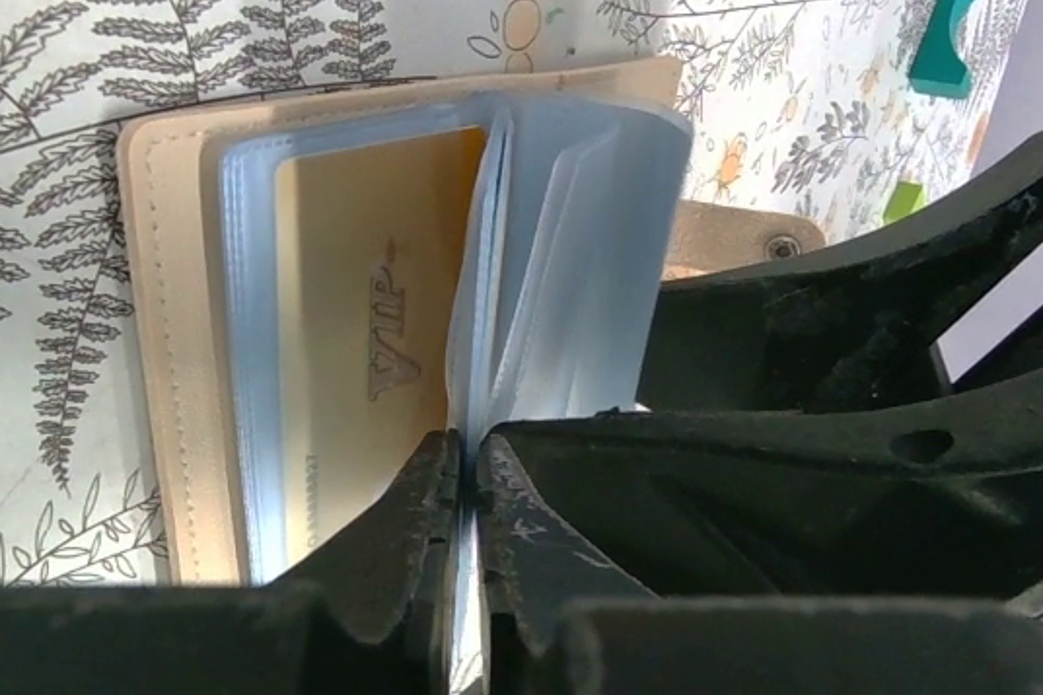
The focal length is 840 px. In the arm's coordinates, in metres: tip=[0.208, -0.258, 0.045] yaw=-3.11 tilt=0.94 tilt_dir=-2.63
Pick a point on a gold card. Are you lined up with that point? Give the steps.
Gold card: pixel (378, 318)
Going straight down, the gripper lands at: (371, 405)
Error right in the picture ≈ 0.005 m
Error up in the picture ≈ 0.016 m
Picture right, in the arm's axes = (cos(yaw), sin(yaw)) = (cos(-3.11), sin(-3.11)) = (-1.000, -0.032)
Picture up, in the arm's axes = (-sin(yaw), cos(yaw)) = (0.032, -1.000)
Move = error right × picture right + error up × picture up = 0.005 × (-1.000, -0.032) + 0.016 × (0.032, -1.000) = (-0.004, -0.016) m
Goal = tip + move = (0.208, -0.258) + (-0.004, -0.016) = (0.204, -0.274) m
Length of the move = √((-0.004)² + (-0.016)²) = 0.016 m
Lined up (within 0.02 m)? 0.016 < 0.02, so yes
